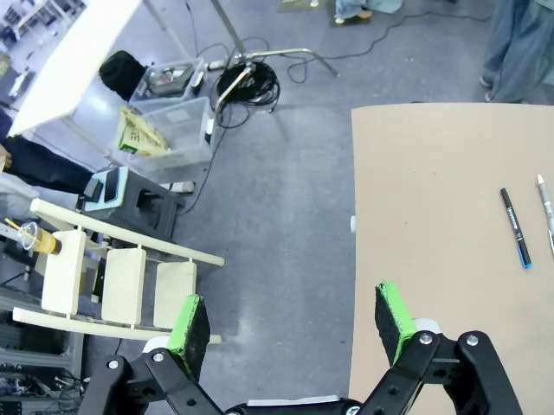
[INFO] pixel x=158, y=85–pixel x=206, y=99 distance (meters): 0.54
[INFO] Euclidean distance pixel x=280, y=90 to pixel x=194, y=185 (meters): 0.76
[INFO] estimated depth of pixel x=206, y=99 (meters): 1.73
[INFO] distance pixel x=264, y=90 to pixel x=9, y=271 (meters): 2.74
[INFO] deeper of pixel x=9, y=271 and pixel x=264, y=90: pixel x=9, y=271
